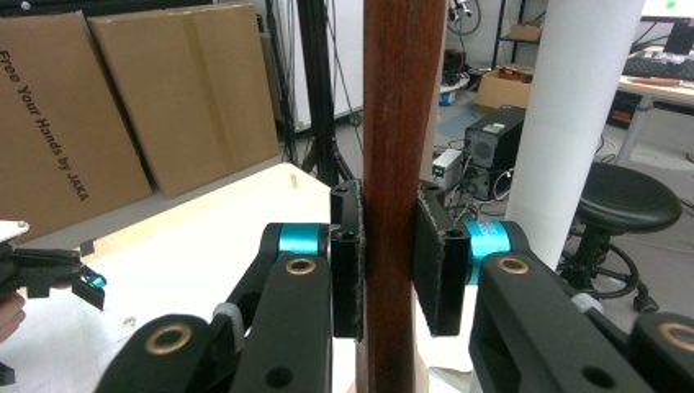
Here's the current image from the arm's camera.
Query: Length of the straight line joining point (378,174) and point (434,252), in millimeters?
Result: 22 millimeters
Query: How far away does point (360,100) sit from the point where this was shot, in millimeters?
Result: 2622 millimeters
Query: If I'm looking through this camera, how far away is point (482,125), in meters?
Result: 1.663 meters
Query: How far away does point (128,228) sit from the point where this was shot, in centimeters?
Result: 69.5 centimeters
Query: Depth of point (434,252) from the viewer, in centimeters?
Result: 7.6 centimeters
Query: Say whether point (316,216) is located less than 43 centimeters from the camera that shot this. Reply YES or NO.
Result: NO
